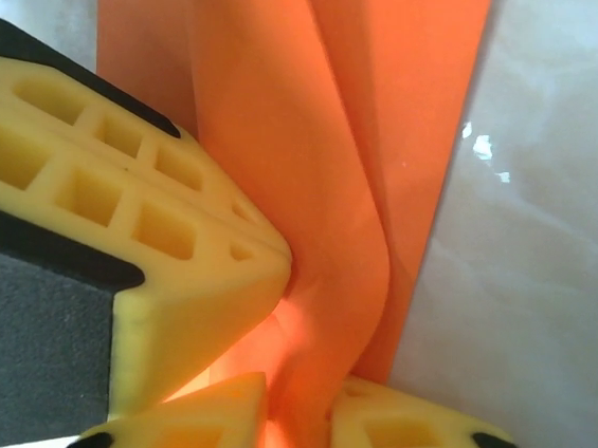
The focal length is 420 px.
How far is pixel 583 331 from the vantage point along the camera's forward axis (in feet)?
0.21

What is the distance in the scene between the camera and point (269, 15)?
0.240 feet

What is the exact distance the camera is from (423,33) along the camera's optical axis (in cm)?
6.7

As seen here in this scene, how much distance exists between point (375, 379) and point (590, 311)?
0.128ft

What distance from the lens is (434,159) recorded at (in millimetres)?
70

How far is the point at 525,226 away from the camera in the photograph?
66mm

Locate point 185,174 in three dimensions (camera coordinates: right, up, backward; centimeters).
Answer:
(-2.3, 1.0, -8.3)

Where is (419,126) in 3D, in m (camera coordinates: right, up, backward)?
(0.020, 0.016, -0.070)

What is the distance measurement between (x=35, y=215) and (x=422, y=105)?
6.0 centimetres

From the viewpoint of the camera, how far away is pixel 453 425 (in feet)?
0.21

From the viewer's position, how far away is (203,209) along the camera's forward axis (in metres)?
0.07

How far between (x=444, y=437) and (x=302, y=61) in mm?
65

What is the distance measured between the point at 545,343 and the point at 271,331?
0.169 ft

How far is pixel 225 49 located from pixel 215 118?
14 millimetres

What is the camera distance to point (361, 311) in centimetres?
7.6

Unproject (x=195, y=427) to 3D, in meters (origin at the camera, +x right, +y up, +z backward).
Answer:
(-0.017, -0.034, -0.068)

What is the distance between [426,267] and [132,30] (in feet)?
0.29

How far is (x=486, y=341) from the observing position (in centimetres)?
7.2
